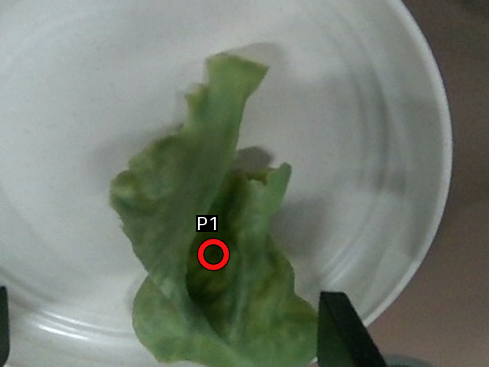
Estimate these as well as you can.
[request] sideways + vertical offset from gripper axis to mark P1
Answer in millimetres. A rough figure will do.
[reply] right by 16 / up by 19
